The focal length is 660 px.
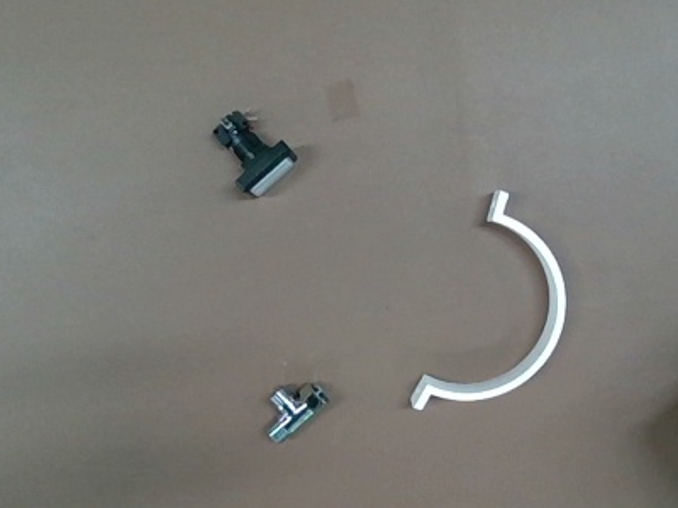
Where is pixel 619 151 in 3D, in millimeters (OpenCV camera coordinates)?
(233, -84, 546)

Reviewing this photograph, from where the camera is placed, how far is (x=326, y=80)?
54.8cm

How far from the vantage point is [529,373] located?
54.5 cm

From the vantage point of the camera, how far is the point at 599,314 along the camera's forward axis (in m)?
0.554

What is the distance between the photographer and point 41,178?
0.557 metres

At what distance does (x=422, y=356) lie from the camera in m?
0.559

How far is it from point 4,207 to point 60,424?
190mm

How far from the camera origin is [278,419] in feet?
1.849

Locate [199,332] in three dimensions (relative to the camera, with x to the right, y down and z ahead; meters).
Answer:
(-0.119, 0.068, 0.562)

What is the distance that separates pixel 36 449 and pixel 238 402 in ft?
0.604

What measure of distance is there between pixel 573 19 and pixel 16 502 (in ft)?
2.068

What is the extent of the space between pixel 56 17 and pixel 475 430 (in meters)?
0.485

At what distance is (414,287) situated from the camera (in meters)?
0.556

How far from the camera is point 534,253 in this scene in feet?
1.805

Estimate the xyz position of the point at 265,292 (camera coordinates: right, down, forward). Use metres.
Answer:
(-0.062, 0.033, 0.559)

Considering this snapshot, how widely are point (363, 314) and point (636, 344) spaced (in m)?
0.239

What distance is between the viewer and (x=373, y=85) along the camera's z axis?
54.7 centimetres

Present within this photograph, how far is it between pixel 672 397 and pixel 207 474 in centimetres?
41.8
